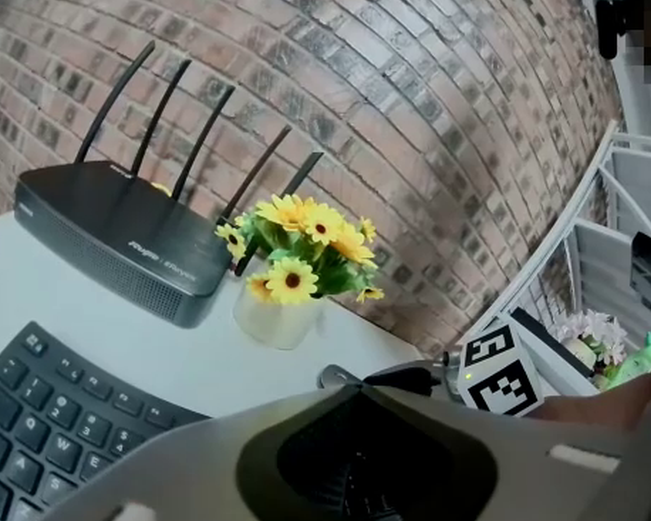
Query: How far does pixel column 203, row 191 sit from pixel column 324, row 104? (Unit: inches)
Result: About 10.4 in.
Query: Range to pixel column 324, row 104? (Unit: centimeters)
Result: 34.4 cm or so.
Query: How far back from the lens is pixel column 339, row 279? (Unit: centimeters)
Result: 26.5 cm or so.
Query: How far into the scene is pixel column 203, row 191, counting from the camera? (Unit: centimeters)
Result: Estimated at 37.1 cm.
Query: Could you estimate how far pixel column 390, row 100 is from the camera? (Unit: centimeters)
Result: I'd estimate 35.0 cm.
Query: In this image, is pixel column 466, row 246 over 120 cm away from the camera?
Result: no
